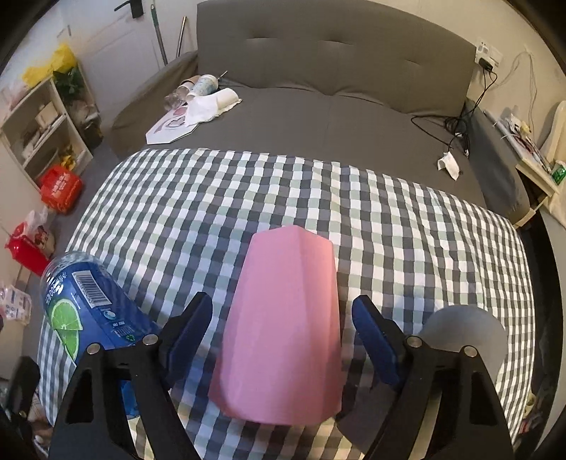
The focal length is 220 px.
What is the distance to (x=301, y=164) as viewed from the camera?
0.206 meters

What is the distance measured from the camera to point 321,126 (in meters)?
0.589

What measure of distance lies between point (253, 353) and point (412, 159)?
65.2 cm

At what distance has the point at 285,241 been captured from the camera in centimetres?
11.1

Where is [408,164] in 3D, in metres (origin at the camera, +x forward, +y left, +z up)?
(0.515, -0.348, 0.204)

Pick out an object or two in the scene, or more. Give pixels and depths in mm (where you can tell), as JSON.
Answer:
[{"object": "pink faceted cup", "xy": [283, 326], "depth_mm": 84}, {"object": "grey cup", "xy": [460, 329], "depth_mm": 79}, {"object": "blue lime drink bottle", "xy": [88, 318]}, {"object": "grey sofa", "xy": [336, 113], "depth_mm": 628}, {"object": "checked tablecloth", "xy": [248, 198], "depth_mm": 188}]

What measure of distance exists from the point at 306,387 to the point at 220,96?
79.1 cm

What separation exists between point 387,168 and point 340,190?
41.1 centimetres

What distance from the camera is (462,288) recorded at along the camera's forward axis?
0.142 m

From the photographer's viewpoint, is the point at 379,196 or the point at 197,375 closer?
the point at 197,375

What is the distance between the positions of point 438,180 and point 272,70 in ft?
2.363

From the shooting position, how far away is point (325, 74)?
654mm

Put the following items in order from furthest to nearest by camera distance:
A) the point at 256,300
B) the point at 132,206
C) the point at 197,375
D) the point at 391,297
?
the point at 132,206 > the point at 391,297 > the point at 197,375 > the point at 256,300

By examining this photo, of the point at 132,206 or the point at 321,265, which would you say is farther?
the point at 132,206

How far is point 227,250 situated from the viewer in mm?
164

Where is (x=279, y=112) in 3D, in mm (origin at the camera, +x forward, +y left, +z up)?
(626, 13, 404)

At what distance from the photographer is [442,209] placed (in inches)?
7.16

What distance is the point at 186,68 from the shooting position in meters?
0.661
